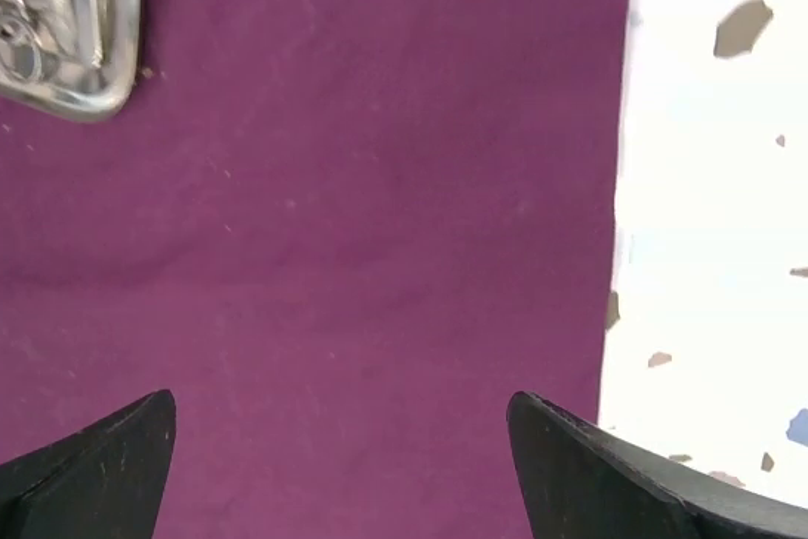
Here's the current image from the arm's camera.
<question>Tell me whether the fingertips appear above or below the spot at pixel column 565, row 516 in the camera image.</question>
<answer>Above.</answer>
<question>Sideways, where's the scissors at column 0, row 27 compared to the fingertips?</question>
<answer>Left: 154 mm.</answer>
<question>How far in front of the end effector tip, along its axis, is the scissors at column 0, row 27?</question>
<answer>189 mm.</answer>
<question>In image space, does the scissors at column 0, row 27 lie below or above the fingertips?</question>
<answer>Above.</answer>
